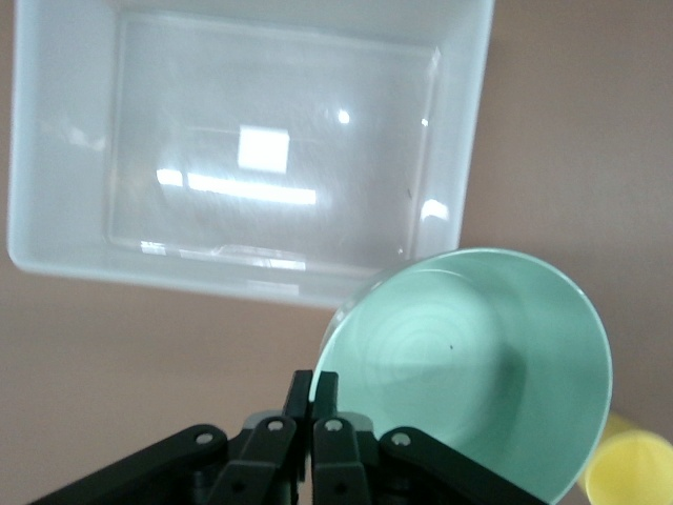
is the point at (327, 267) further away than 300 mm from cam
yep

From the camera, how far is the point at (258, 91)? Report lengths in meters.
around 0.373 m

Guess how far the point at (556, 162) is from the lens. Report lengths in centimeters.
around 37.8 cm

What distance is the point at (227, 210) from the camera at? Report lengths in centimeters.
around 38.5 cm

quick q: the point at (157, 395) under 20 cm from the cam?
nope

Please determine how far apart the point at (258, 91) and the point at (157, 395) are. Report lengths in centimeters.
around 31.0 cm

